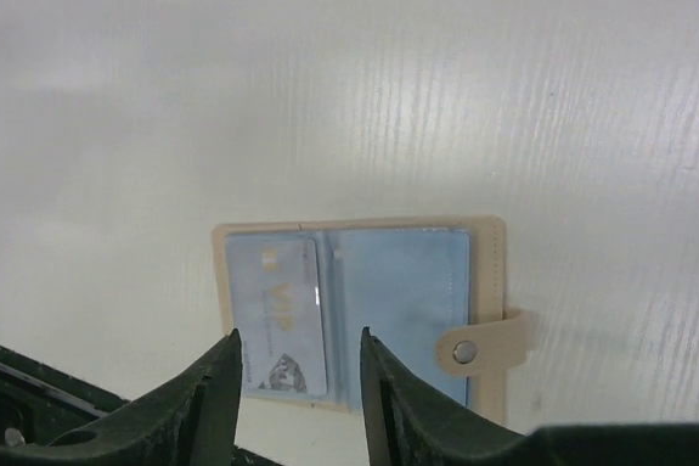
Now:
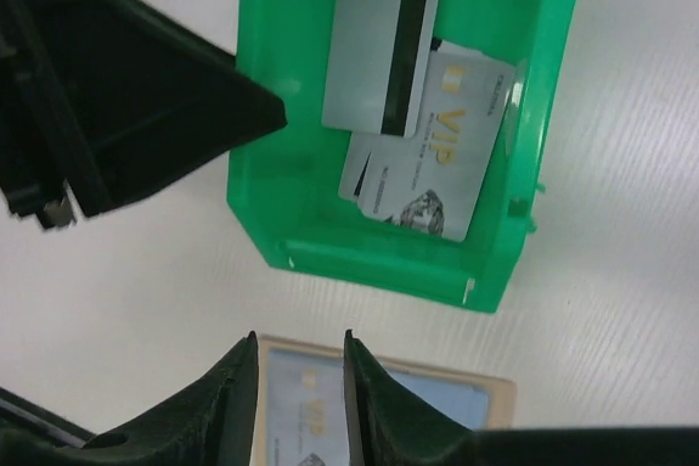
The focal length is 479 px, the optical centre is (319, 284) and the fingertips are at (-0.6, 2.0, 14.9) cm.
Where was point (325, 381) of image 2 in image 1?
[286, 260]
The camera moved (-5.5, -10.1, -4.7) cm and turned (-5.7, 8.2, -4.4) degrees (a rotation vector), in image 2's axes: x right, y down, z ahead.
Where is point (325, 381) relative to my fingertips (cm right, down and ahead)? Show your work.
Same point in image 1: (286, 260)
Lens distortion: small
With the camera's turn undone = (286, 260) rotated by (5.7, -8.2, 4.4) degrees = (219, 206)
Disparity in y = 206 - 381 = -175 px
Pixels from centre = 206 - 284 = -78 px
Depth = (focal length * move down - pixels from centre * move ahead) / disparity = (479 * (-10.1) - (-78) * (-4.7)) / (-175) = (-4837.9 - 366.6) / (-175) = -5204.5 / (-175) = 29.7 cm
Right of the camera = (x - centre x) * depth / focal length = (325 - 319) * 29.7 / 479 = 0.4 cm
Down from the camera = (y - centre y) * depth / focal length = (381 - 284) * 29.7 / 479 = 6.0 cm
From the fingertips = (right, down, depth) - fingertips = (0.4, 6.0, 29.7) - (-0.6, 2.0, 14.9) = (1.0, 4.0, 14.8) cm
Between the fingers? no
